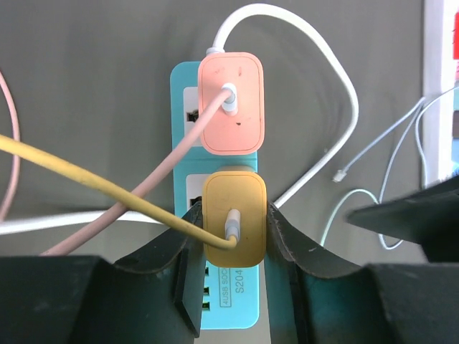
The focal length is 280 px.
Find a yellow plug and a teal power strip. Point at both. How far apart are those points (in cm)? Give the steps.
Yellow plug: pixel (238, 189), depth ≈ 11.8 cm
Teal power strip: pixel (232, 289), depth ≈ 16.3 cm
Offset in the image plane ≈ 6.1 cm
Depth offset = 16.3 − 11.8 = 4.5 cm
Straight-line distance = √(offset in the image plane² + depth offset²) = √(6.1² + 4.5²) = 7.6 cm
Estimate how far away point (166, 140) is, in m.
0.218
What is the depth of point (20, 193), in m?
0.174
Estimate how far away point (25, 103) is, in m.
0.167
